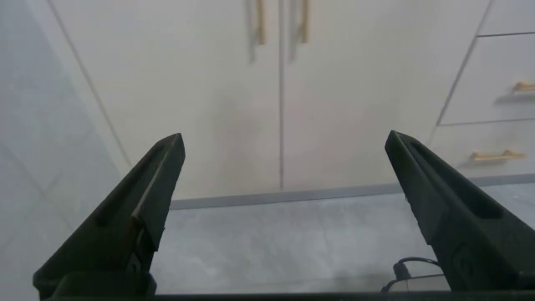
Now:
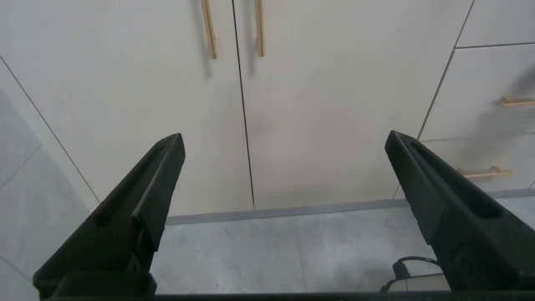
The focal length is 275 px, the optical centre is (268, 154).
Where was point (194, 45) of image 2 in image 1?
[243, 31]
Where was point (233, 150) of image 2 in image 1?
[268, 133]
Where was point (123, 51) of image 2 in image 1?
[178, 36]
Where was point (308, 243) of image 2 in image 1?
[332, 225]
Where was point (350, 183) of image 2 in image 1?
[373, 167]
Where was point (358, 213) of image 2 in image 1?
[377, 198]
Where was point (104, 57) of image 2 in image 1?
[161, 42]
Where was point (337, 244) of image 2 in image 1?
[359, 226]
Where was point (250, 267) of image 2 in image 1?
[278, 247]
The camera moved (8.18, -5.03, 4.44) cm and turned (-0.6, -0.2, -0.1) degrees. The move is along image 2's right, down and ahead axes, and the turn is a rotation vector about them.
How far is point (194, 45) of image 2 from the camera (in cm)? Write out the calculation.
In image 1: (243, 31)
Lens distortion: small
With the camera's turn undone = (243, 31) rotated by (0.6, 0.2, 0.1) degrees = (244, 28)
Disparity in x = 244 − 194 = 50 px
Pixels from centre = 244 − 268 = -24 px
Depth = (focal length × move right − pixels from centre × move ahead) / disparity = (275 × 8.18 − (-24) × 4.44) / 50 = (2249.5 − (-106.56)) / 50 = 2356.06 / 50 = 47.1 cm
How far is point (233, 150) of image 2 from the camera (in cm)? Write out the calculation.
In image 1: (268, 133)
Lens distortion: small
With the camera's turn undone = (268, 133) rotated by (0.6, 0.2, 0.1) degrees = (269, 130)
Disparity in x = 269 − 233 = 36 px
Pixels from centre = 269 − 268 = 1 px
Depth = (focal length × move right − pixels from centre × move ahead) / disparity = (275 × 8.18 − 1 × 4.44) / 36 = (2249.5 − 4.44) / 36 = 2245.06 / 36 = 62.4 cm
